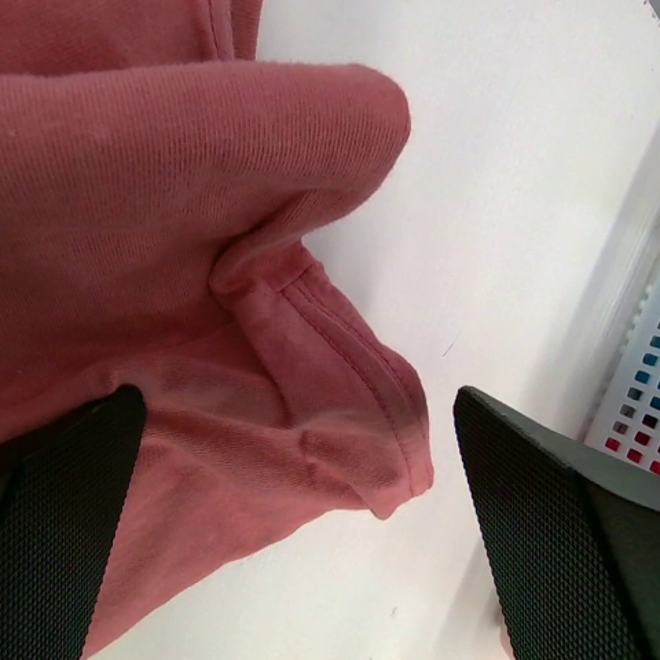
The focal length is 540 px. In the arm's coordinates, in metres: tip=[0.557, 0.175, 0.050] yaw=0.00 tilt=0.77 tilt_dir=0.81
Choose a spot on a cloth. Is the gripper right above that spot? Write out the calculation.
Cloth: at (96, 186)
Spot straight below the gripper: (294, 394)
Offset right in the picture ≈ -0.050 m
Offset up in the picture ≈ 0.059 m
Picture right, in the arm's axes = (cos(yaw), sin(yaw)) = (cos(0.00), sin(0.00)) = (1.000, 0.000)
Picture up, in the arm's axes = (-sin(yaw), cos(yaw)) = (0.000, 1.000)
Move = offset right × picture right + offset up × picture up = -0.050 × (1.000, 0.000) + 0.059 × (0.000, 1.000) = (-0.050, 0.059) m
Target = tip + move = (0.557, 0.175) + (-0.050, 0.059) = (0.507, 0.234) m
Length of the move = √((-0.050)² + 0.059²) = 0.077 m
Lined up (within 0.02 m)? 0.077 ≥ 0.02, so no
